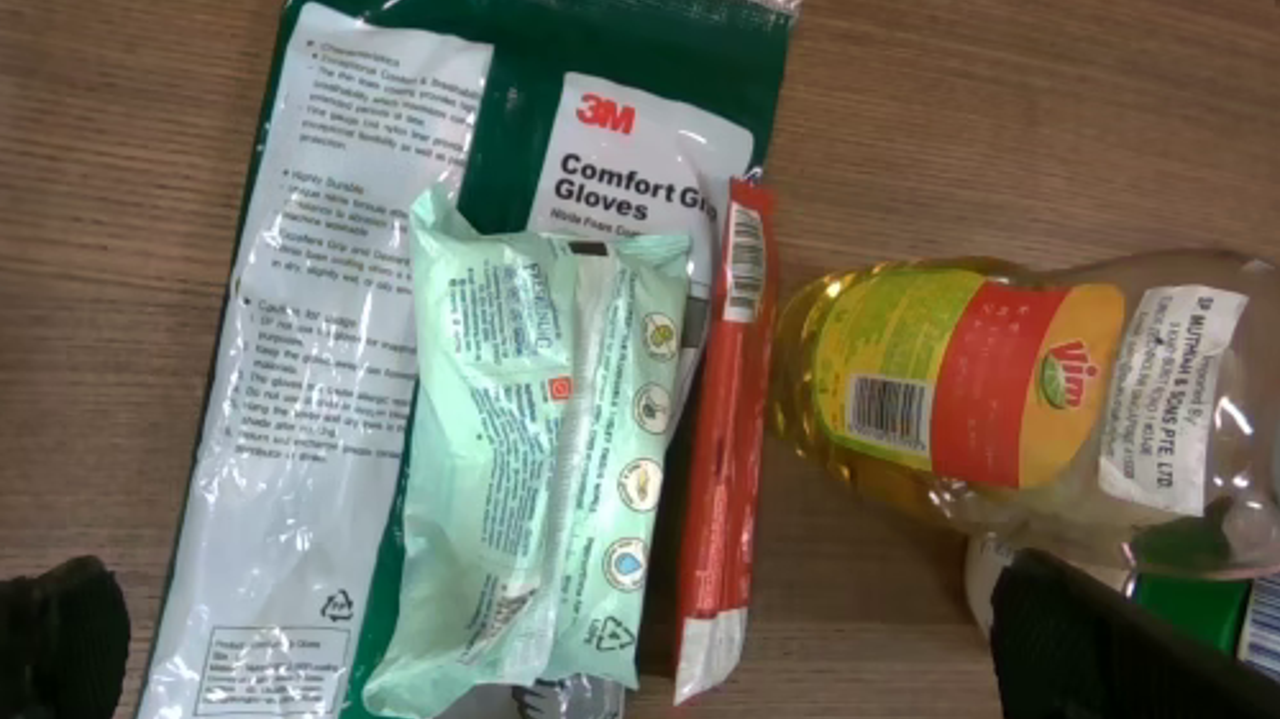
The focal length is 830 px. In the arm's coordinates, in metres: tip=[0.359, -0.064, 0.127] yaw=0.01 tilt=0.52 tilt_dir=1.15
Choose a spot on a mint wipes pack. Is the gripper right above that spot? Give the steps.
Mint wipes pack: pixel (549, 310)
Spot straight below the gripper: (455, 451)
Offset right in the image ≈ 0.020 m
Offset up in the image ≈ 0.035 m
Image right, in the arm's axes = (cos(yaw), sin(yaw)) = (cos(0.01), sin(0.01)) = (1.000, 0.010)
Image up, in the arm's axes = (-sin(yaw), cos(yaw)) = (-0.010, 1.000)
Move = offset right × image right + offset up × image up = 0.020 × (1.000, 0.010) + 0.035 × (-0.010, 1.000) = (0.020, 0.035) m
New position = tip + move = (0.359, -0.064) + (0.020, 0.035) = (0.379, -0.029) m
Length of the move = √(0.020² + 0.035²) = 0.040 m
Lined up (within 0.02 m)? 0.040 ≥ 0.02, so no
